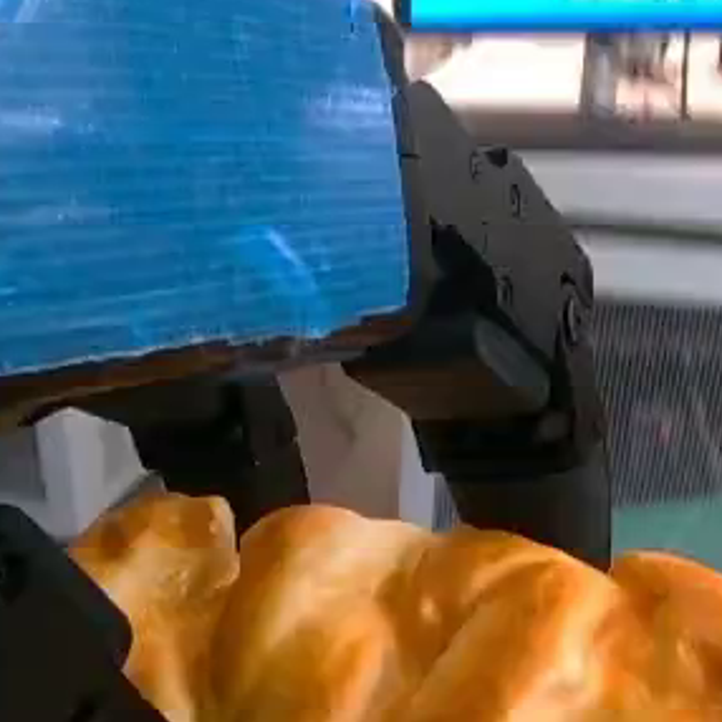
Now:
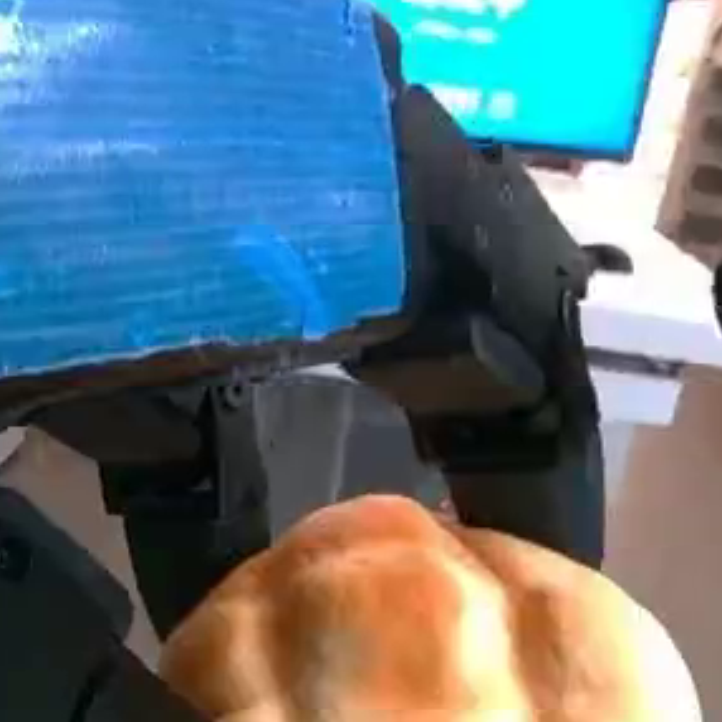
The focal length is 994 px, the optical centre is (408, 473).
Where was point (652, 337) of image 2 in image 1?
out of view
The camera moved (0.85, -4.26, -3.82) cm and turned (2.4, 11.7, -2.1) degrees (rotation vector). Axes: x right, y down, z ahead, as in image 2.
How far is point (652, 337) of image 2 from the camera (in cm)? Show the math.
Match in image 1: out of view, so can't triangulate
Estimated depth ≈ 106.2 cm
